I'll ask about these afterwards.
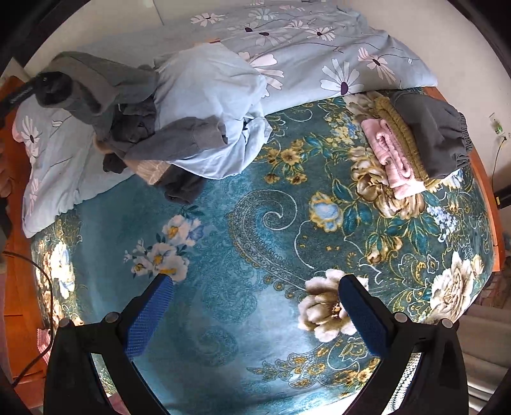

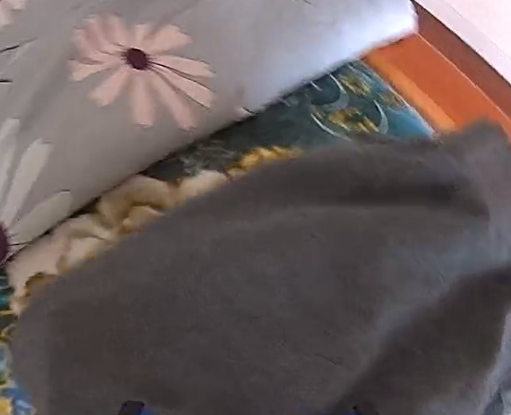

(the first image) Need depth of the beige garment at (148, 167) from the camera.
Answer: 396 mm
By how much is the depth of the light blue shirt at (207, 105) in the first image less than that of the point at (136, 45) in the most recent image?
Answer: 103 mm
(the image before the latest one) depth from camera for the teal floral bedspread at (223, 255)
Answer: 396 mm
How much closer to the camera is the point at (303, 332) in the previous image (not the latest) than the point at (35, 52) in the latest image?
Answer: 72 mm
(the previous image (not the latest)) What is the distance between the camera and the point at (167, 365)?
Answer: 356 mm
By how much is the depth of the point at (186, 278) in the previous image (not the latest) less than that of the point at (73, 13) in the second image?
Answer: 61 mm
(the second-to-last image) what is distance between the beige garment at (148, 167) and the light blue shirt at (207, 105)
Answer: 197 mm
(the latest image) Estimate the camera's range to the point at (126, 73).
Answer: 431 mm
